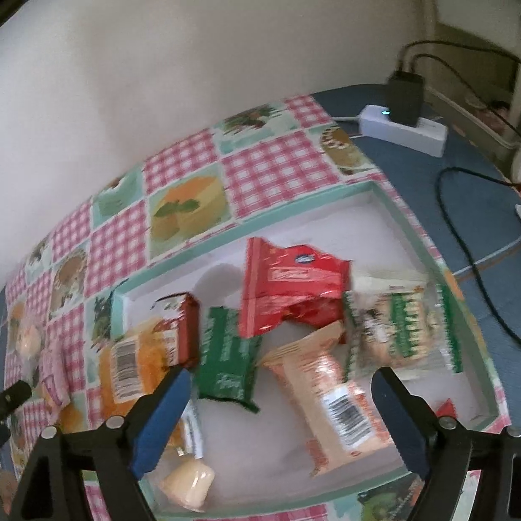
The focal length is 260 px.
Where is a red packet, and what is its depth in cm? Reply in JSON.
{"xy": [298, 282], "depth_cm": 17.3}
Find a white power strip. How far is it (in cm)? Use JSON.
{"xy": [427, 137], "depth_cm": 23.4}
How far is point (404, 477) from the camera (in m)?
0.145
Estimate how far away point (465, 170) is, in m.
0.228
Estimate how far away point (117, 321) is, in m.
0.232
